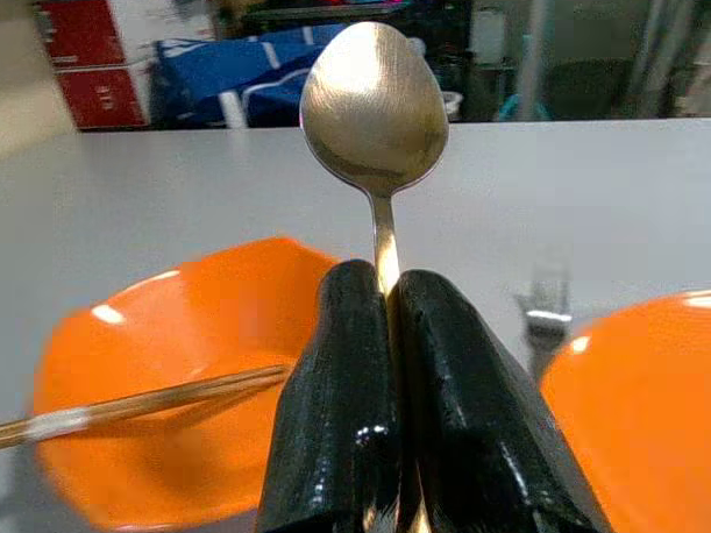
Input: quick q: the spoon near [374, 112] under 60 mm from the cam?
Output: no
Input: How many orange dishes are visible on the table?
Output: There are two orange dishes.
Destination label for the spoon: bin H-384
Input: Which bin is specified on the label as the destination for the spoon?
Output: Bin H-384
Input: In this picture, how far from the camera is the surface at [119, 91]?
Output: about 844 mm
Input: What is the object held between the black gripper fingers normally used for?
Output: Eating or stirring food
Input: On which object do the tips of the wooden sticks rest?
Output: The orange dish on the left
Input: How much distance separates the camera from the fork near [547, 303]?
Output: about 322 mm
